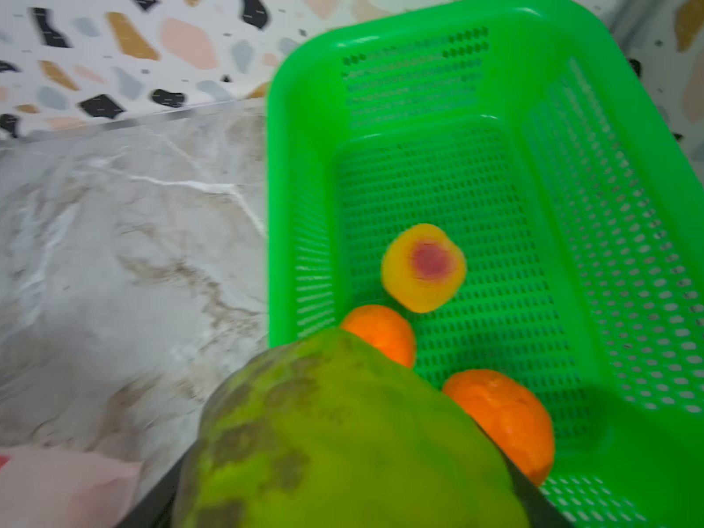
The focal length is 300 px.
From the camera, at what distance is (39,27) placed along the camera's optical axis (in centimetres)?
31.2

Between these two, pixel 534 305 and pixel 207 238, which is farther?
pixel 207 238

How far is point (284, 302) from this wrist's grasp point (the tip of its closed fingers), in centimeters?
10.2

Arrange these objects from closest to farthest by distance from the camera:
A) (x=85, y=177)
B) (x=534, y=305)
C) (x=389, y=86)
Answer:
(x=534, y=305) → (x=389, y=86) → (x=85, y=177)

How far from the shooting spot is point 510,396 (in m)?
0.190

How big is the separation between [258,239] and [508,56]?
0.289 meters

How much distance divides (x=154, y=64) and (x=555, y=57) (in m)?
0.437

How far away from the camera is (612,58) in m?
0.213

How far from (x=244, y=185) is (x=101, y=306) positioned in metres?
0.195

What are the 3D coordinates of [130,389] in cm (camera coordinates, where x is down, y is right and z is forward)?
(11.2, -21.3, 27.6)

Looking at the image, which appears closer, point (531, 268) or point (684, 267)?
point (684, 267)

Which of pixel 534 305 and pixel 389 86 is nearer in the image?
pixel 534 305

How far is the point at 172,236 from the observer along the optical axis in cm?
32.6

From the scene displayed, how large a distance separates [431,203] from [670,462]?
232 millimetres

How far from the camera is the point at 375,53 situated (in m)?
0.264

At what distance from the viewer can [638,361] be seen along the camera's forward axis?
207 mm

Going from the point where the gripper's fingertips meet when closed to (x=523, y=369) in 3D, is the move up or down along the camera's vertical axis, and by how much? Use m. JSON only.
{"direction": "down", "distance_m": 0.029}

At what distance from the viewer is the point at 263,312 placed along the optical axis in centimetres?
28.6

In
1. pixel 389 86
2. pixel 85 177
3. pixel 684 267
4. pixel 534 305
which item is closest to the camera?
pixel 684 267

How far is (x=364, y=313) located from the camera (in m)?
0.225

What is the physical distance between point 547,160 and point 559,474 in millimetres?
236

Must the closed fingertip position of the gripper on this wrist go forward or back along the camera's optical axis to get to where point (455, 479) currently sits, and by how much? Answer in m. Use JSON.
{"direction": "back", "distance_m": 0.044}

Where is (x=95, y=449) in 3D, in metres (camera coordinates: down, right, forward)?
(0.158, -0.234, 0.262)

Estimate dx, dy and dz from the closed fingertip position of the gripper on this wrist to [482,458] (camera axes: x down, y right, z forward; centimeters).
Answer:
(-1.6, 2.8, -3.9)

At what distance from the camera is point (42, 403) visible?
281mm

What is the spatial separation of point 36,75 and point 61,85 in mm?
24

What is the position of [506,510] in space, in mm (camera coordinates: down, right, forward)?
(40, 26, 52)
